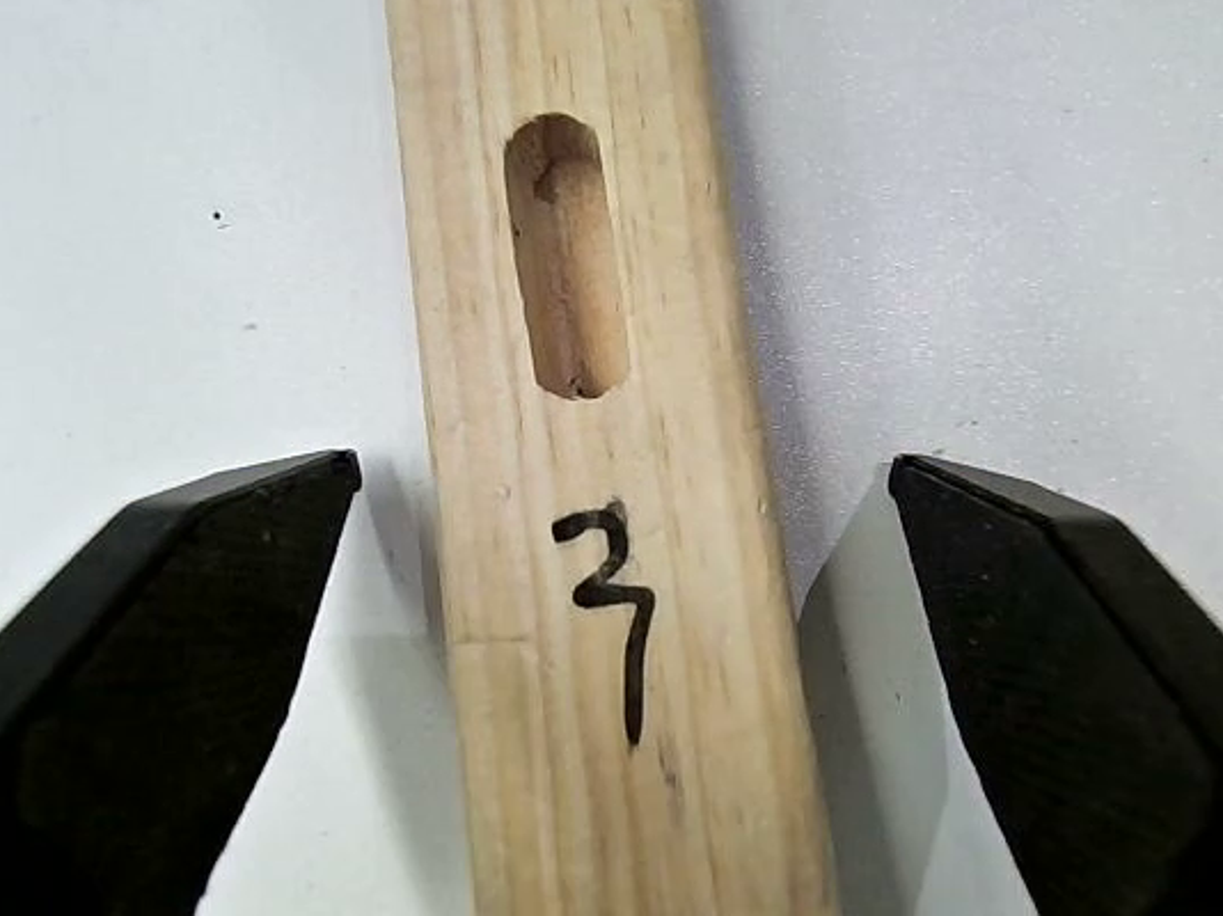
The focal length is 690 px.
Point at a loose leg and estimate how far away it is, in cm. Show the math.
Location: (573, 24)
Edges: (425, 385), (746, 350)
Apparent size = √((746 - 425)² + (385 - 350)²) = 323 px
Actual size ≈ 3.9 cm
Distance from the camera = focal length · actual size / apparent size = 690 · 3.9 / 323 = 8.3 cm
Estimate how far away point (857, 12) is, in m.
0.112
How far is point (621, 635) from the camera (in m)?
0.078
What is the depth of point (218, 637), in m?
0.070
